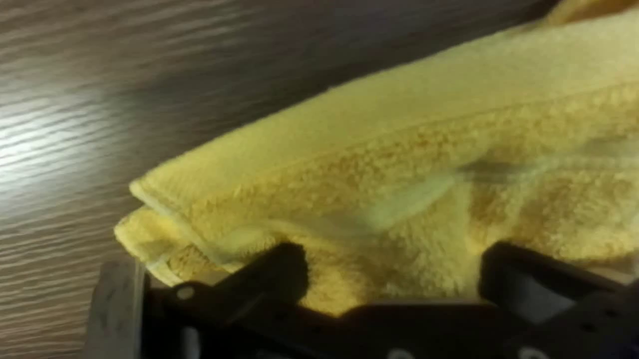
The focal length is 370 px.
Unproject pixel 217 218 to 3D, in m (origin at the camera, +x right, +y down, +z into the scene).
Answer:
(-0.035, 0.013, 0.125)

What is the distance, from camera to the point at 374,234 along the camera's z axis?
0.423 feet

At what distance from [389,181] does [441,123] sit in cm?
2.4

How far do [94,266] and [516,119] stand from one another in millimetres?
168

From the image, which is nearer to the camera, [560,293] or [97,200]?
[560,293]

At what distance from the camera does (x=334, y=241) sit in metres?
0.132

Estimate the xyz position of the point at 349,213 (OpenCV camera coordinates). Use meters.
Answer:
(0.010, 0.011, 0.123)

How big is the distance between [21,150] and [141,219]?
0.046 meters

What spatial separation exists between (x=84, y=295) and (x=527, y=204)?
0.604ft

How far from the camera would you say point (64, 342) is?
0.180 meters

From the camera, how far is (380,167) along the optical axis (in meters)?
0.117

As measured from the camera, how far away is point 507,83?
0.353 feet

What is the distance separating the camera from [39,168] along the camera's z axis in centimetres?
12.9

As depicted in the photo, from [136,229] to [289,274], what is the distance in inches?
2.27

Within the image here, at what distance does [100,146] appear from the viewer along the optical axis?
124 millimetres

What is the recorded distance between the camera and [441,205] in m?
0.125

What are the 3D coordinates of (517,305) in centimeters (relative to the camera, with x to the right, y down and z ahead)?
(6.2, 4.0, 11.6)

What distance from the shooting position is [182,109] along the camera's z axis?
11.6 cm

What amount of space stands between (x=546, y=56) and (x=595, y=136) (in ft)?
0.103

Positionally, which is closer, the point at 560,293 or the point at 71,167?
the point at 560,293
